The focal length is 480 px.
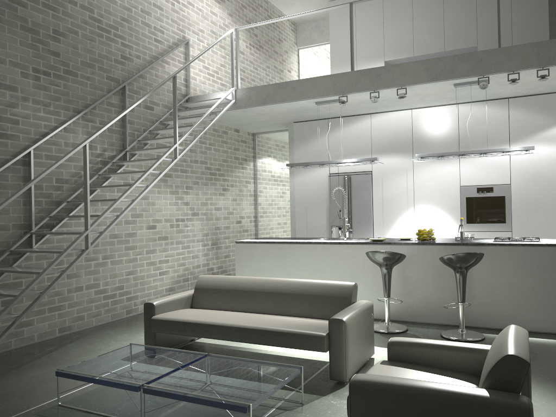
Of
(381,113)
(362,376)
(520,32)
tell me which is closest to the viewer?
(362,376)

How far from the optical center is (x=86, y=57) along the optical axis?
6.05 metres

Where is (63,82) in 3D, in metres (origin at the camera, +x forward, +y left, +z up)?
(5.74, 2.55, 1.50)

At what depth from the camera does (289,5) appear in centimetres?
1079

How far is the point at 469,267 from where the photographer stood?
5.08 metres

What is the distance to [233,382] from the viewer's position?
3221mm

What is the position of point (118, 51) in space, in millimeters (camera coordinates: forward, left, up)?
(6532, 2169, 2125)

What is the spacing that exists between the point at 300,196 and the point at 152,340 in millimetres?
4498

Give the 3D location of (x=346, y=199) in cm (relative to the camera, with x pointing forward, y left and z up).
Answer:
(816, -116, 15)

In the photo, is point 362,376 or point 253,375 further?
point 253,375

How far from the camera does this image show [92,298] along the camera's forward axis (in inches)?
238

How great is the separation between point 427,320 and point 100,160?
455 cm

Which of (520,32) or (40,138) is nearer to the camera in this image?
(40,138)

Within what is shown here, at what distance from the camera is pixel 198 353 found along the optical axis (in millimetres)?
3898

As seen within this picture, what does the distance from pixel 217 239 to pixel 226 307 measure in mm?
3632

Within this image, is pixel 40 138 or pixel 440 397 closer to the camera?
pixel 440 397

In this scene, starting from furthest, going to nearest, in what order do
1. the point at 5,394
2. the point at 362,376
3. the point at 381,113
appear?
1. the point at 381,113
2. the point at 5,394
3. the point at 362,376

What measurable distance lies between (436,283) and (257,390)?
132 inches

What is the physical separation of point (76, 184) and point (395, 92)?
4.34 metres

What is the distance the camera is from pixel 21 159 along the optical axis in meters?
5.24

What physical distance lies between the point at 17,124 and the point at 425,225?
582 cm

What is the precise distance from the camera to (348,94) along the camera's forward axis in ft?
21.9

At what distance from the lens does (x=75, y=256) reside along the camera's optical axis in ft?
19.1
